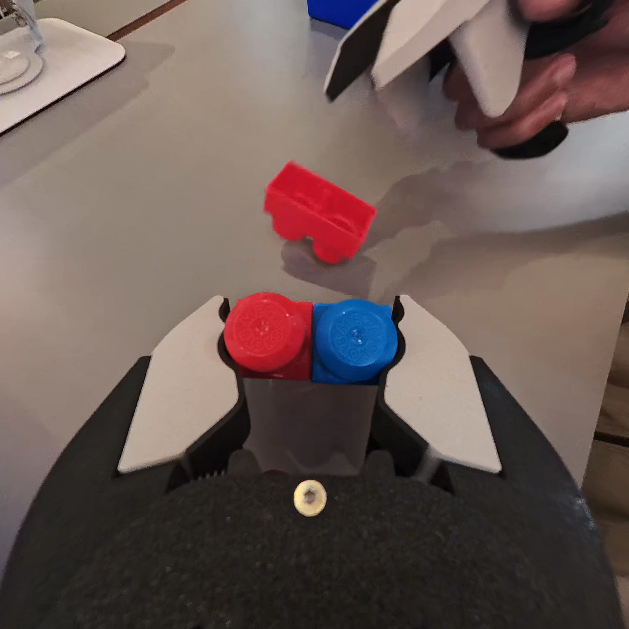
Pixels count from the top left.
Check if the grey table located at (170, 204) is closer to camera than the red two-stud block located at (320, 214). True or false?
false
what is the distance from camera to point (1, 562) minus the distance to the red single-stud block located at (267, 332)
4.9 centimetres
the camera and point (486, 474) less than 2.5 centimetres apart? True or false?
false
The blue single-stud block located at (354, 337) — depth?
8.4 centimetres
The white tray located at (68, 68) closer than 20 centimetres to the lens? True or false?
false
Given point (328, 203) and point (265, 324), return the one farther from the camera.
point (328, 203)
